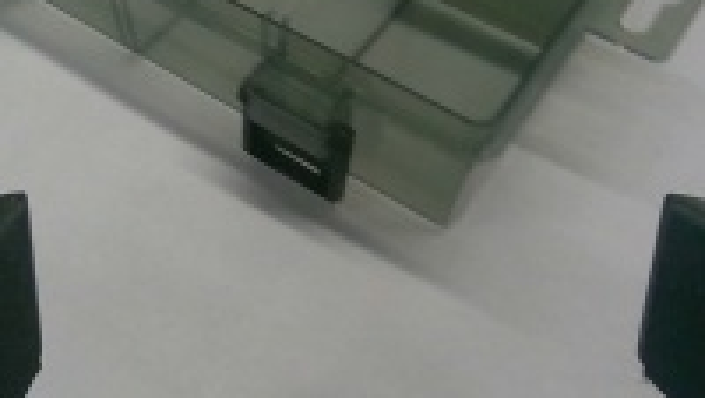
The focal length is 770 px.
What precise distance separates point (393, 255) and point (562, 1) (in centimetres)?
7.9

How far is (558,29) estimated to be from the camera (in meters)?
0.157

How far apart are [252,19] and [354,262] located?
0.191 ft

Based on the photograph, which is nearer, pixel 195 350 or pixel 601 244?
pixel 195 350

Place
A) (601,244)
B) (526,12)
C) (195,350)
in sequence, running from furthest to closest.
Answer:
(526,12)
(601,244)
(195,350)

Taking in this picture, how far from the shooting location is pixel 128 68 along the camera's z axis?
199 mm

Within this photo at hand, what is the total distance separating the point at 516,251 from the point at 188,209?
0.250ft

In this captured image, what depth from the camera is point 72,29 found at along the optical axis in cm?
20.5

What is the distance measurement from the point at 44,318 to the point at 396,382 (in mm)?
77

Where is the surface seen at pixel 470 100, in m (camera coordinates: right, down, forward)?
(0.030, -0.025, 0.202)

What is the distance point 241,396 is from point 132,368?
2.4 cm

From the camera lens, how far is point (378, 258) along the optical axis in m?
0.175

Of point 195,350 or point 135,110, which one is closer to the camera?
point 195,350

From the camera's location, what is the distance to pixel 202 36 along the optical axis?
6.85 inches

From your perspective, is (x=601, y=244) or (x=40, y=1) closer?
(x=601, y=244)

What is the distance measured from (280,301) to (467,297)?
4.1 cm

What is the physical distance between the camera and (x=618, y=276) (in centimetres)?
17.9

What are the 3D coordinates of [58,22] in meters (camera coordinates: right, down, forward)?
(-0.082, -0.049, 0.207)

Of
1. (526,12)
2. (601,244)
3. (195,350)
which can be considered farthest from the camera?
(526,12)

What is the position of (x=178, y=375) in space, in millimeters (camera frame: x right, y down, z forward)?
(-37, 37, 157)

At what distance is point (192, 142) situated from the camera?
189 millimetres

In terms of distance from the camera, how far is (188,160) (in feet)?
0.609

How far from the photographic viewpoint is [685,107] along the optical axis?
207 mm
